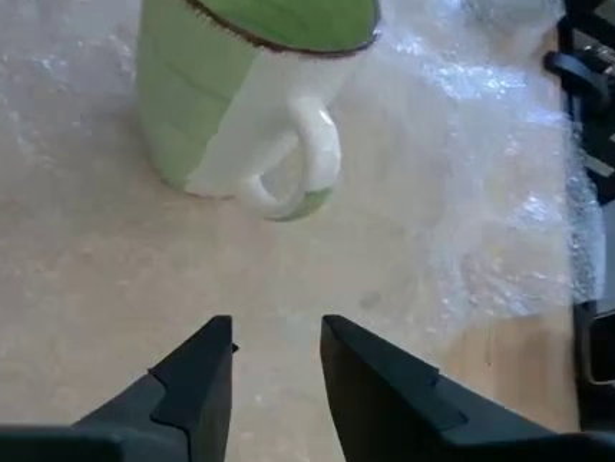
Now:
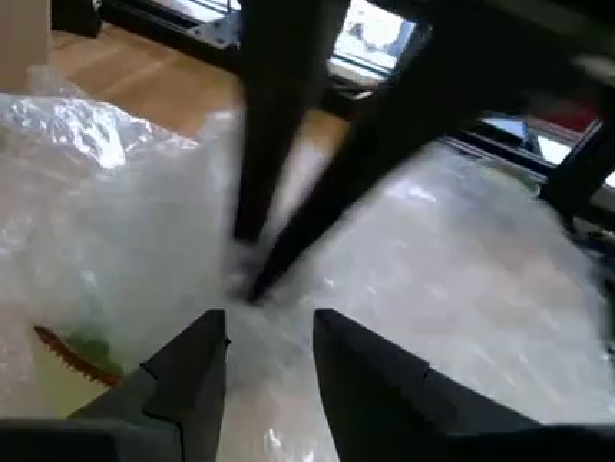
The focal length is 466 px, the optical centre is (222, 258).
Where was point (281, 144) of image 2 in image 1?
moved
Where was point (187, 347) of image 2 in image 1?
on the gripper
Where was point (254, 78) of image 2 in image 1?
moved
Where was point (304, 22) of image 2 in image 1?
moved
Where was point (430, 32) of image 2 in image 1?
moved
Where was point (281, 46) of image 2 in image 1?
moved
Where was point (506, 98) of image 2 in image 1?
moved
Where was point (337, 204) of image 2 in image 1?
moved
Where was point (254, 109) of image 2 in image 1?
moved
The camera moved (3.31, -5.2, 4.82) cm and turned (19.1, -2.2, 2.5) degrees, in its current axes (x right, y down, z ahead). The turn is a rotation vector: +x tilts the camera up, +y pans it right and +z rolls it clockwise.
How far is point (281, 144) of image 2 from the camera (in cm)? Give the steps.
In image 1: it moved, so can't triangulate
Depth ≈ 10.4 cm
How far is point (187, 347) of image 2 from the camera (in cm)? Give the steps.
In image 1: it moves with the camera, so can't triangulate
Depth ≈ 8.6 cm
